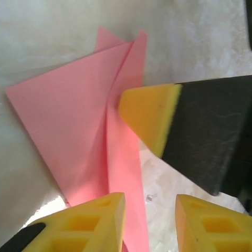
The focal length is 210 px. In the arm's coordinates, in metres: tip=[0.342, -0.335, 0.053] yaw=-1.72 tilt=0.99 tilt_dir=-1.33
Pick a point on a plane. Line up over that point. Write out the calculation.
Plane: pixel (69, 121)
Where the gripper would land: (94, 182)
Gap right in the image ≈ -0.014 m
Gap up in the image ≈ 0.036 m
Image right, in the arm's axes = (cos(yaw), sin(yaw)) = (cos(-1.72), sin(-1.72)) = (-0.149, -0.989)
Image up, in the arm's axes = (-sin(yaw), cos(yaw)) = (0.989, -0.149)
Move = gap right * image right + gap up * image up = -0.014 * (-0.149, -0.989) + 0.036 * (0.989, -0.149) = (0.038, 0.008) m
New position = tip + move = (0.342, -0.335) + (0.038, 0.008) = (0.380, -0.327) m
Length of the move = sqrt(0.038^2 + 0.008^2) = 0.039 m
Lined up already (within 0.02 m)? 0.039 >= 0.02, so no
